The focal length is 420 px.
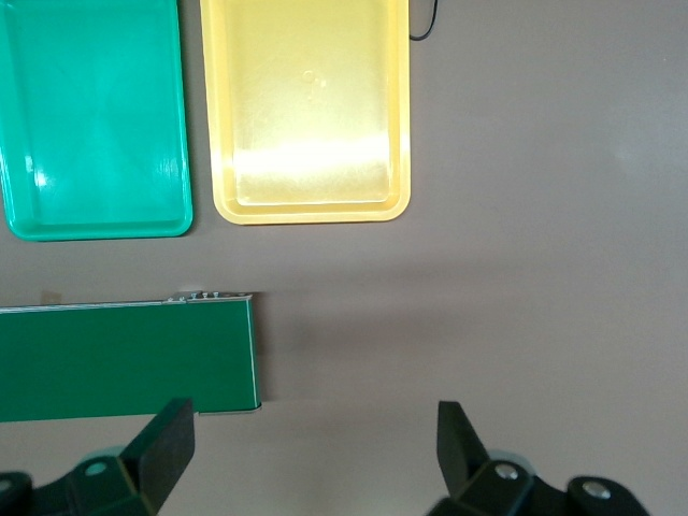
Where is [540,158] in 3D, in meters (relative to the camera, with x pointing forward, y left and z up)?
(0.582, -0.272, 0.142)

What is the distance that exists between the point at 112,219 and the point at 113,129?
124 mm

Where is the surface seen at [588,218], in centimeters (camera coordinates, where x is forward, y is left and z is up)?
(59.5, -34.8, 5.9)

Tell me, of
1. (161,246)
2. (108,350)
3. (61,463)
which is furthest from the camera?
(61,463)

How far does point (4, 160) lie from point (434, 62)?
593 millimetres

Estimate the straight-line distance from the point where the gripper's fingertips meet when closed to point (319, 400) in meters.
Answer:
0.486

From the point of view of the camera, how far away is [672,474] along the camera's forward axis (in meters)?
0.651

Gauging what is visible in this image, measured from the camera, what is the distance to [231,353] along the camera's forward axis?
0.547 metres

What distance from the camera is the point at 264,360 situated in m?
0.615

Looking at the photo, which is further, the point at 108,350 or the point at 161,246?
the point at 161,246

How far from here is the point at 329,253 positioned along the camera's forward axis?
1.952 ft

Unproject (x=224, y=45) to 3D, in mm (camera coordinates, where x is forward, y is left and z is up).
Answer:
(548, 163, 284)

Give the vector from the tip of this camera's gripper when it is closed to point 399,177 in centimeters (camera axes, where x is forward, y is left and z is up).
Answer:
(39.9, -8.2, 17.0)

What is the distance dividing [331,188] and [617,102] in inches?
16.36

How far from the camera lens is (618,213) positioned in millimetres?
594

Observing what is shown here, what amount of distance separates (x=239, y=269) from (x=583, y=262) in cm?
49.9

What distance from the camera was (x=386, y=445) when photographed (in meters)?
0.637

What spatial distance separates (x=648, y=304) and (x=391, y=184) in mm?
425

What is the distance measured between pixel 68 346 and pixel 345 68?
0.519 meters

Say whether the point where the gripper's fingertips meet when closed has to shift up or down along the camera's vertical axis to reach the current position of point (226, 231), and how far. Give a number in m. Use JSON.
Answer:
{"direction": "up", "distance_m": 0.099}

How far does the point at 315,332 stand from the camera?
61.1 cm

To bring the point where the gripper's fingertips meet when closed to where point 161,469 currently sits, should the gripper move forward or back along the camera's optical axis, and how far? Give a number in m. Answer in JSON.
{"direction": "back", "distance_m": 0.040}

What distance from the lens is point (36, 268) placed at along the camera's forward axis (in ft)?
1.942

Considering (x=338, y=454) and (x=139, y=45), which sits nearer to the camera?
(x=139, y=45)

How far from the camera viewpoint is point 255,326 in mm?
608

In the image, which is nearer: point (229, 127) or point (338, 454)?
point (229, 127)

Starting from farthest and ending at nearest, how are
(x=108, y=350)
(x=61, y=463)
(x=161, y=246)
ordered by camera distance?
(x=61, y=463)
(x=161, y=246)
(x=108, y=350)
